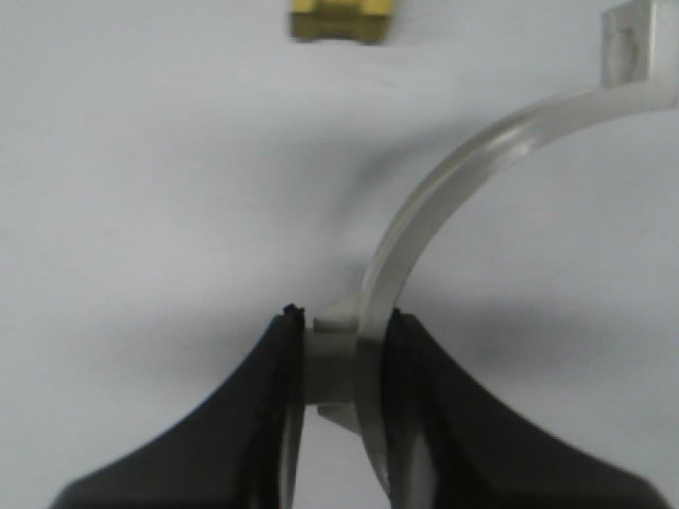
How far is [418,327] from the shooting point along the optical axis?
0.12m

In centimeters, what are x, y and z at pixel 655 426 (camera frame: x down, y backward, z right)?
(7.7, -20.6, 12.4)

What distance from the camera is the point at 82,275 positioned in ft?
0.64

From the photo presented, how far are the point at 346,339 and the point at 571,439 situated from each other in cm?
13.7

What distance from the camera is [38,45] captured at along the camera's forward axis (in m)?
0.19

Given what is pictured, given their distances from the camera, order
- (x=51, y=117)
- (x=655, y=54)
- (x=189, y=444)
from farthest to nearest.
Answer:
(x=51, y=117)
(x=655, y=54)
(x=189, y=444)

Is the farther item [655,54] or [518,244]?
[518,244]

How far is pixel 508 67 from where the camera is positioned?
19.6cm

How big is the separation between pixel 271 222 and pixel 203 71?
6.1cm

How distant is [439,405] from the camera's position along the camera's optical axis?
0.08 metres

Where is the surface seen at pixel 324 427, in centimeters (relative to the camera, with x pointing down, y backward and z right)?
(7.7, -20.4, -0.6)

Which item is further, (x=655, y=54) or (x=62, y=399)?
(x=62, y=399)

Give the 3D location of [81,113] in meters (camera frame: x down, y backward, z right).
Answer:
(-0.043, -0.192, -0.095)

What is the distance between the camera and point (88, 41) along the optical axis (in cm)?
19.0

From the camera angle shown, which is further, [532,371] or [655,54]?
[532,371]

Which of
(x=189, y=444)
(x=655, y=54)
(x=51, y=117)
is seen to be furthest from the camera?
(x=51, y=117)

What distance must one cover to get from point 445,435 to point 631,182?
6.58 inches

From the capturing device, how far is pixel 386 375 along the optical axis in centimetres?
11.4

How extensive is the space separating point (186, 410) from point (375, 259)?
0.12m

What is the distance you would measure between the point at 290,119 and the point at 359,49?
0.04m

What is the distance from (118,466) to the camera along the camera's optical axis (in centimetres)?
6.5

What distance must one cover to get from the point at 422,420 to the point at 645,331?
16.3 centimetres

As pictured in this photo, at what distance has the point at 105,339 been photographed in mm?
198
